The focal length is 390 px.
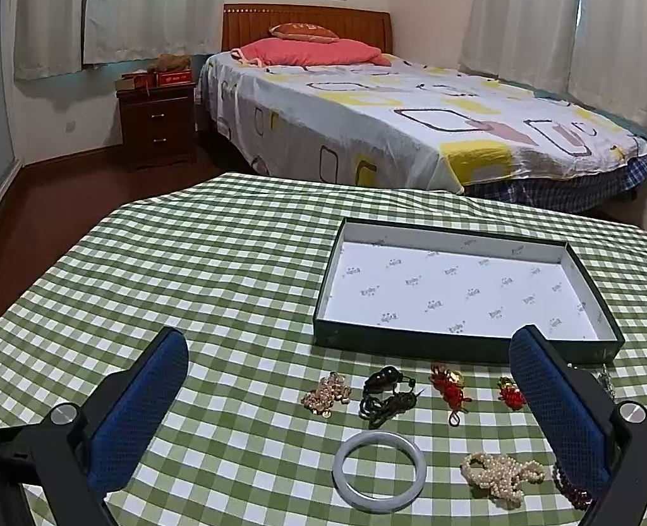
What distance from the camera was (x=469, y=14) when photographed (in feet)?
6.602

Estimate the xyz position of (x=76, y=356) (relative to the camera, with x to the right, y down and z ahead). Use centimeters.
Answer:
(-25.4, 10.2, 33.5)

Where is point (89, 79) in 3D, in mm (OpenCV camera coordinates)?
(-1496, -1091, 1917)

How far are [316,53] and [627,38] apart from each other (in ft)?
5.644

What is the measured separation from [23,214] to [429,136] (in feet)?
6.499

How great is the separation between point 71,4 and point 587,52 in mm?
2853

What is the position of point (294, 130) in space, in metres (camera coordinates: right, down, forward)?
(-0.098, -0.430, 1.222)

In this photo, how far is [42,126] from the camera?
191.3 cm

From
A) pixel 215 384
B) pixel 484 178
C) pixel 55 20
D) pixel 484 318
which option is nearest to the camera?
pixel 215 384

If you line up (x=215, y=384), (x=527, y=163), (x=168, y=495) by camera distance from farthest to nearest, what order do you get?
1. (x=527, y=163)
2. (x=215, y=384)
3. (x=168, y=495)

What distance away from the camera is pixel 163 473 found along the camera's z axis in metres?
0.250

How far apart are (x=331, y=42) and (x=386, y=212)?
2.021 m

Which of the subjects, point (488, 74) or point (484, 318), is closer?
point (484, 318)

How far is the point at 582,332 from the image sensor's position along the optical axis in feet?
1.247

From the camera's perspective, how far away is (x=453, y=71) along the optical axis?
7.173ft

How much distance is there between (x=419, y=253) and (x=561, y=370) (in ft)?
1.453

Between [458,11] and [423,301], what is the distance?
97.96 inches

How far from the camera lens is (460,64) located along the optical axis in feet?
7.135

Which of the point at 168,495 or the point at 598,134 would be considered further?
the point at 598,134

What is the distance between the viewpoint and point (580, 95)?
1522 mm

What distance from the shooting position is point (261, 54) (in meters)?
2.014

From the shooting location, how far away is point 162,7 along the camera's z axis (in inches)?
72.88

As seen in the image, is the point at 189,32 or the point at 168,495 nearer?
the point at 168,495
